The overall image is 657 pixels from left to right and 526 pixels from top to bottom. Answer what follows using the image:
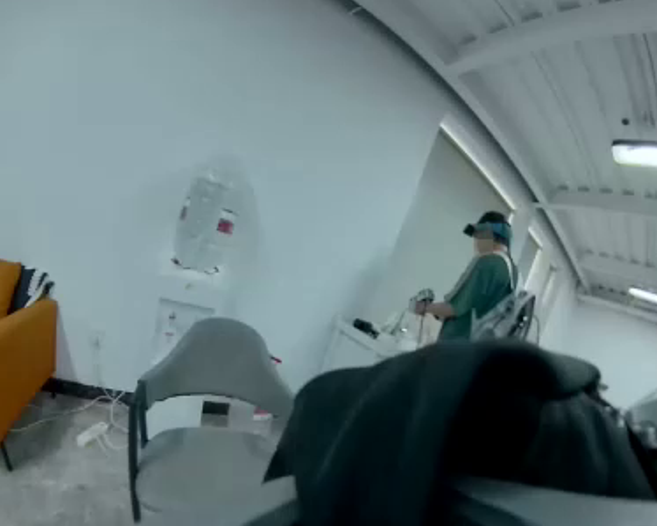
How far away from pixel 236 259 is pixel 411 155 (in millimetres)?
1531

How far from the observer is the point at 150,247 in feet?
4.459

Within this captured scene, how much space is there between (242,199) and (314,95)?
2.704 ft

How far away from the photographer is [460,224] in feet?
8.732

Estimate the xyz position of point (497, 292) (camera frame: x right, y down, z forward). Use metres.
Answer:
(1.030, 0.142, 1.435)

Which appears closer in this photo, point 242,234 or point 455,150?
point 242,234

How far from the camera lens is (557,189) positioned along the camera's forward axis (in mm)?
2827

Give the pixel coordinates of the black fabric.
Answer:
[448, 467]

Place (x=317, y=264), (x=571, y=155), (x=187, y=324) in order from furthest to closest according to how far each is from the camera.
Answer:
1. (x=571, y=155)
2. (x=317, y=264)
3. (x=187, y=324)

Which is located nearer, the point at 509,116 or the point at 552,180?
the point at 509,116

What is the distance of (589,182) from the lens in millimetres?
2329

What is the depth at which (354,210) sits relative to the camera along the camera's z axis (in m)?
1.907

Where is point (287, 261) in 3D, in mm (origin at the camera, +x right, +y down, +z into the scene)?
(-254, -14, 1705)

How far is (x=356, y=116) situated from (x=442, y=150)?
106.5 centimetres

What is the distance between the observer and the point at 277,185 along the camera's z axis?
1647 mm

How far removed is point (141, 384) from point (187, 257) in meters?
0.761

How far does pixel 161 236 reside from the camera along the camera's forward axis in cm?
138.0

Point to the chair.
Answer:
(210, 396)

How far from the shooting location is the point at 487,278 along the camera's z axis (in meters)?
1.466
